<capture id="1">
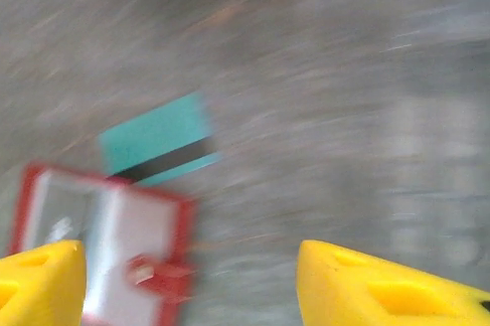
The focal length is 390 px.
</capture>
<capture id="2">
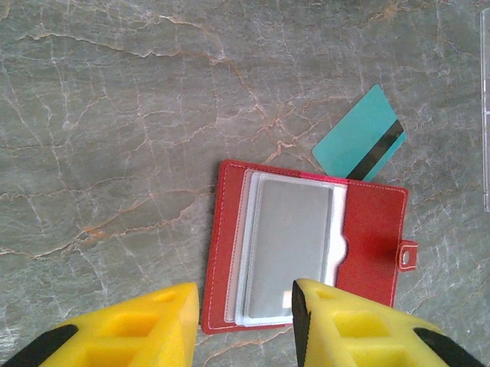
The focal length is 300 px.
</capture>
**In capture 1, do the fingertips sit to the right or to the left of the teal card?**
Right.

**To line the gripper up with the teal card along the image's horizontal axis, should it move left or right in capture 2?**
Right.

